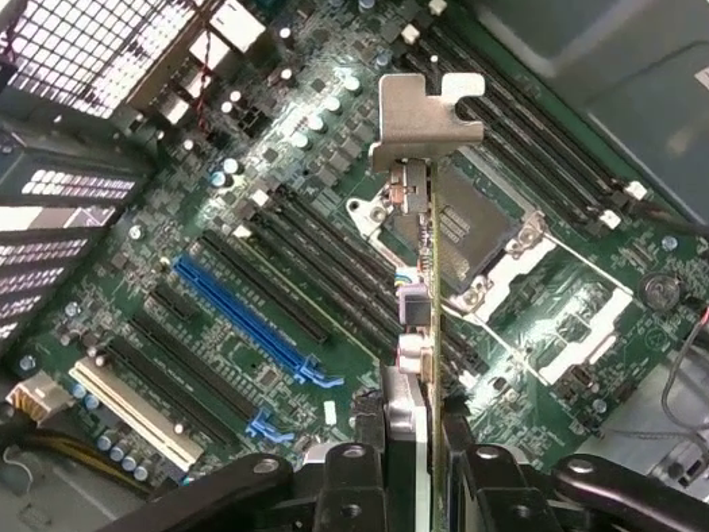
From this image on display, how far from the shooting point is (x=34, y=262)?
26.3cm

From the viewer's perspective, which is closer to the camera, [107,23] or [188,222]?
[107,23]

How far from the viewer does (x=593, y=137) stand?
28.5 cm

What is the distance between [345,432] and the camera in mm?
309

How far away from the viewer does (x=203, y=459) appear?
31.6cm

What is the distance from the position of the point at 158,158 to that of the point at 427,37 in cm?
16.3

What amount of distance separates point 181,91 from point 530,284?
218mm

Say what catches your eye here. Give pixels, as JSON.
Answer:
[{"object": "gpu", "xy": [427, 331]}]

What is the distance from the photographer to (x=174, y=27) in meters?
0.25

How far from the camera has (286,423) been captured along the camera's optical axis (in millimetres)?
311

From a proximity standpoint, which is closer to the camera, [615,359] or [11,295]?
[11,295]

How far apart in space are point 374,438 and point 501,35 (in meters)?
0.24

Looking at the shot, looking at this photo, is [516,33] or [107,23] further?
[516,33]

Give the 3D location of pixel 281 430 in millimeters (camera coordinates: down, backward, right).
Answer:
(95, -311, -42)

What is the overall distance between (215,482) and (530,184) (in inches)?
9.50

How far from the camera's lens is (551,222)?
0.953ft

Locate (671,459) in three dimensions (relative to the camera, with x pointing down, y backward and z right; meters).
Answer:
(0.119, -0.316, 0.194)

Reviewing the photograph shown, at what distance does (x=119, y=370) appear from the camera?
313 mm
